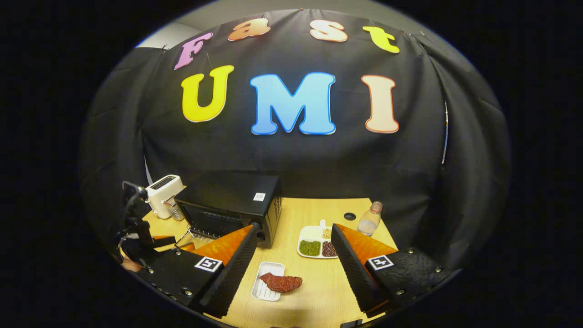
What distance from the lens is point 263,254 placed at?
0.378m

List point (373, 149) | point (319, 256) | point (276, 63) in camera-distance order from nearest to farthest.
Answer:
point (319, 256)
point (276, 63)
point (373, 149)

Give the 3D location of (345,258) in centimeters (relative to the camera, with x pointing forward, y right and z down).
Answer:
(8.8, 4.3, 8.2)

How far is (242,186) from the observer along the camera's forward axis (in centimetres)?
45.2

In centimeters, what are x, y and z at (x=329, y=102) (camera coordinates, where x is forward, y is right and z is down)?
(49.7, 14.8, -28.6)

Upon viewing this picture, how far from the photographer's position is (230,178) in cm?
50.7

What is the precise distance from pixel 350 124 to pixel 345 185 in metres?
0.305

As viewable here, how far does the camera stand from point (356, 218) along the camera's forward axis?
526 mm

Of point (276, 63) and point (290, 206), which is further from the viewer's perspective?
point (290, 206)

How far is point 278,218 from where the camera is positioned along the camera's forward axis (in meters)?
0.495

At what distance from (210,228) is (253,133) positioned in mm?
443

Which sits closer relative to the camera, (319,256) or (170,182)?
(319,256)

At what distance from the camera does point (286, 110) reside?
1.708 ft

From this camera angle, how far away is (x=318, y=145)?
0.568m

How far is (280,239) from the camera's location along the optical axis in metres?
0.444

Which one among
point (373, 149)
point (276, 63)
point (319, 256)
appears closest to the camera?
point (319, 256)

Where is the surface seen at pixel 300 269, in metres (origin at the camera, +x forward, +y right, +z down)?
(0.325, 0.026, 0.337)

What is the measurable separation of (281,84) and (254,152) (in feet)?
1.116

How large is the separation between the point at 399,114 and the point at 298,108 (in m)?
0.449

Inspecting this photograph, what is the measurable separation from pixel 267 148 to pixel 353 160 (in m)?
0.367

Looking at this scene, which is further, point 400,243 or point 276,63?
point 400,243

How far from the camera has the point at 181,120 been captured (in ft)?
1.745

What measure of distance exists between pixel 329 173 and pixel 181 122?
2.553 feet
